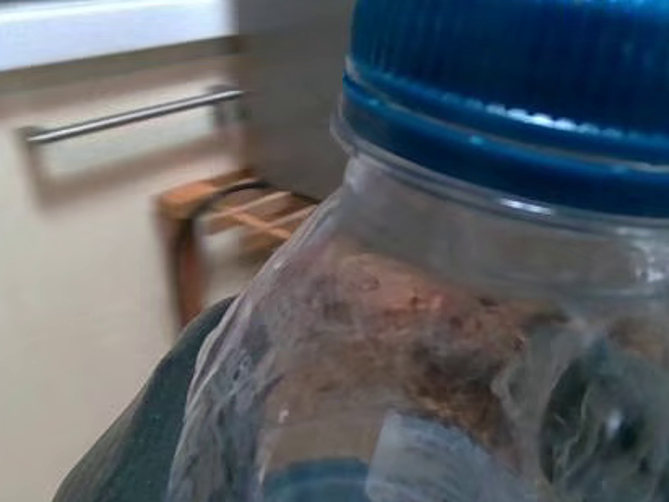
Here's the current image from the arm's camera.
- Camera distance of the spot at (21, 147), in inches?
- About 20 in.
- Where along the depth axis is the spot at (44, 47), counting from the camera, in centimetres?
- Estimated at 48 cm.
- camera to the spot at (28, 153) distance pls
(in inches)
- The depth is 20 in.
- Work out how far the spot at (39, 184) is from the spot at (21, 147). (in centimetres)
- It comes to 3 cm.
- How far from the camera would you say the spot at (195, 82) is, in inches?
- It's roughly 23 in from the lens.
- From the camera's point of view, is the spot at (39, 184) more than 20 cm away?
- Yep.
